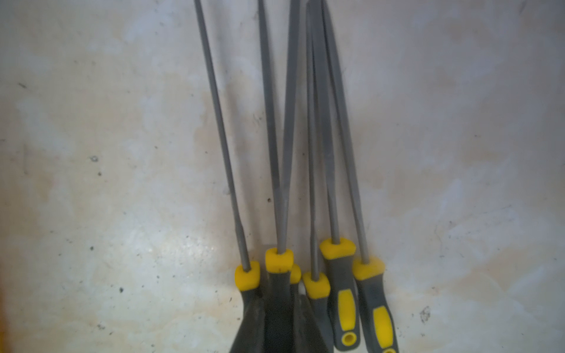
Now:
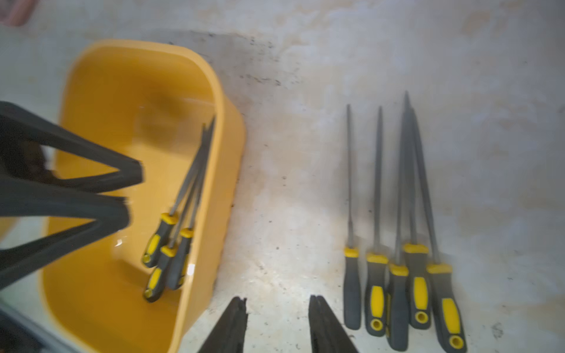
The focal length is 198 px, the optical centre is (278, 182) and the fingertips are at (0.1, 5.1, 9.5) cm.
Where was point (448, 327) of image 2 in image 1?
[379, 342]
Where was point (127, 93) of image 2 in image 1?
out of view
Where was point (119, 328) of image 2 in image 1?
out of view
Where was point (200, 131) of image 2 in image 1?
out of view
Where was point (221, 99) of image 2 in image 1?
out of view
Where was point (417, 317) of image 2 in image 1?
[343, 340]
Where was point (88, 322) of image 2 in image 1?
out of view
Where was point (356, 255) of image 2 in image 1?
[255, 282]
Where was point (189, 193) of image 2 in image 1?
out of view
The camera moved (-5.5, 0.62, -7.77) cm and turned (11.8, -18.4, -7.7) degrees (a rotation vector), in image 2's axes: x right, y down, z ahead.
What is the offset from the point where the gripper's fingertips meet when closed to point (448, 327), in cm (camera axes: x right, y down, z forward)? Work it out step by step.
Match in image 1: (379, 342)
Lens distortion: small
Corrected for the turn = (379, 342) rotated by (-11.8, 18.4, 7.7) degrees = (485, 521)
Disparity in y = 521 − 327 = 194 px
Pixels from centre = 521 − 182 = 339 px
Depth = (focal length × move down − pixels from centre × move ahead) / disparity = (198 × 0.62 − 339 × (-7.77)) / 194 = (122.76 − (-2634.03)) / 194 = 2756.79 / 194 = 14.2 cm
Right of the camera ≈ 12.2 cm
Down from the camera ≈ 9.7 cm
From the fingertips = (right, down, depth) − fingertips = (12.2, 9.7, 14.2) − (0.1, 5.1, 9.5) = (12.1, 4.6, 4.7) cm
Would the fingertips close on that exact spot? no
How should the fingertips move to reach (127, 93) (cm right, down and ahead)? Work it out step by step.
Match in image 1: out of view, so can't triangulate
Depth by eye ≈ 20.6 cm
Right of the camera ≈ -15.7 cm
Down from the camera ≈ -8.6 cm
From the fingertips = (right, down, depth) − fingertips = (-15.7, -8.6, 20.6) − (0.1, 5.1, 9.5) = (-15.8, -13.7, 11.1) cm
Would the fingertips close on that exact spot? no
